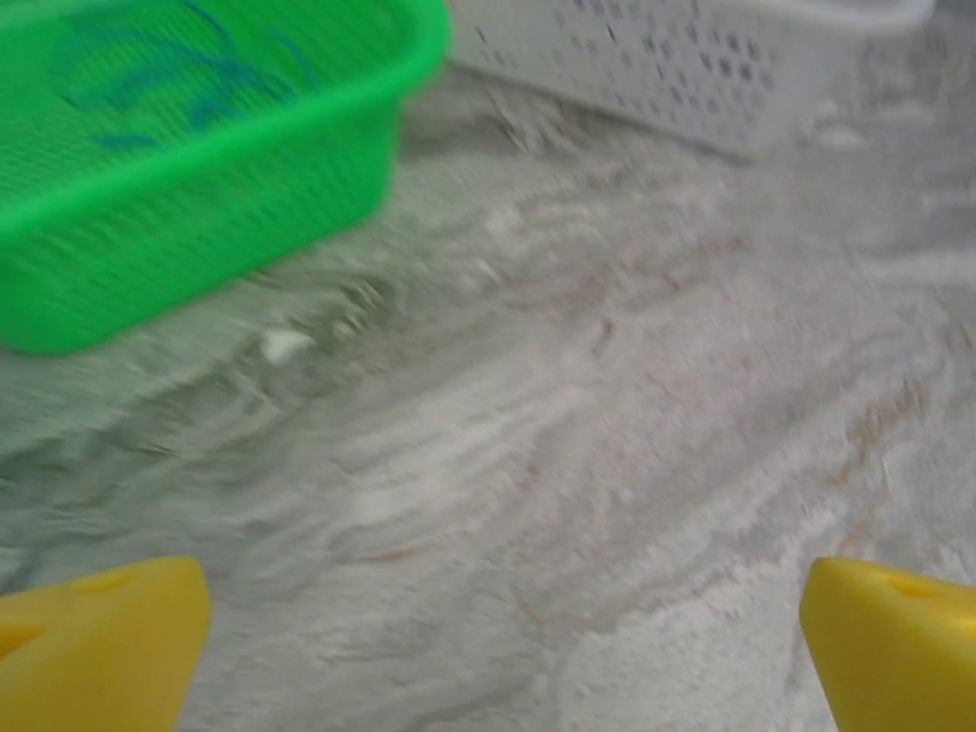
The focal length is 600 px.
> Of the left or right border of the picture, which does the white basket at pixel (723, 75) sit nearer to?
right
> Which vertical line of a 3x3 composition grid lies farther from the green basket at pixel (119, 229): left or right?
right
